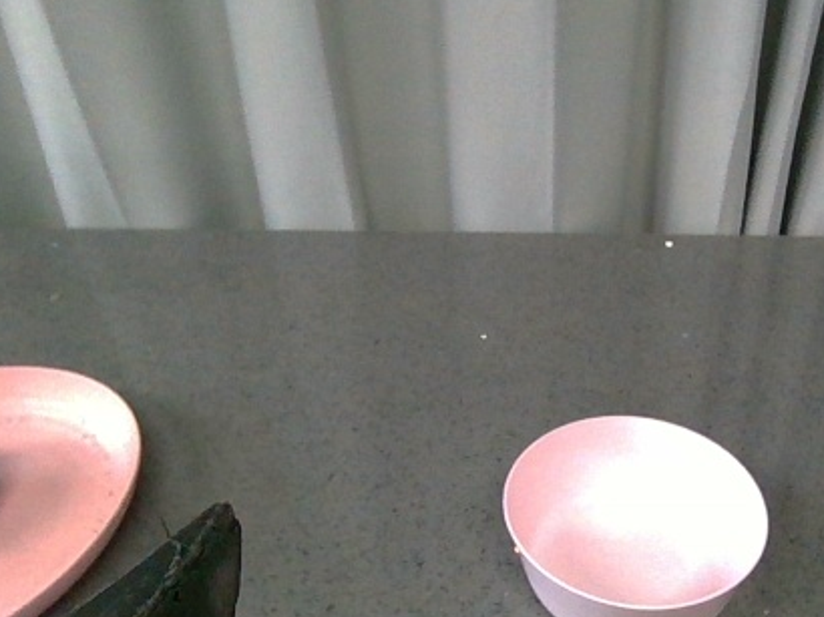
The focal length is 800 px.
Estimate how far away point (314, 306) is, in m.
0.616
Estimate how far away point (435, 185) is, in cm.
73.5
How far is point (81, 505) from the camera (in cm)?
42.9
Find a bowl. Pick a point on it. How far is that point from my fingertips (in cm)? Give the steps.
Where the fingertips would meet: at (567, 527), depth: about 10.0 cm
Bowl: at (636, 527), depth: about 42.6 cm
Forward = object depth - fingertip depth = 42.6 - 10.0 = 32.6 cm
Right of the fingertips: about 6.2 cm
Down from the fingertips: about 7.4 cm
Distance = sqrt(forward^2 + right^2 + down^2) = sqrt(32.6^2 + 6.2^2 + 7.4^2) = 34.0 cm
